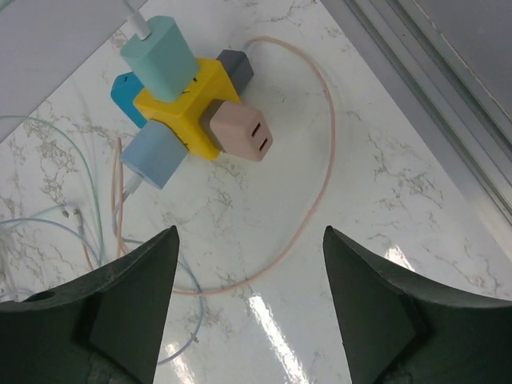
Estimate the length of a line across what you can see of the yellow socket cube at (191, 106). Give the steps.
Actual span ~ 6.3 cm
Edges: (173, 130), (222, 67)
Span in the image = sqrt((222 - 173)**2 + (130 - 67)**2) = 80 px
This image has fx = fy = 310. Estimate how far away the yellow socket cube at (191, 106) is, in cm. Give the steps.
Distance = focal length * actual span / span in the image = 310 * 6.3 / 80 = 24.4 cm
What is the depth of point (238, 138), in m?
0.227
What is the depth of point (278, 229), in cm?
29.2
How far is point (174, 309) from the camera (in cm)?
32.5
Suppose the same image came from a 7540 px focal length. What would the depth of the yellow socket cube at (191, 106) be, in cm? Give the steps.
Distance = focal length * actual span / span in the image = 7540 * 6.3 / 80 = 593.8 cm
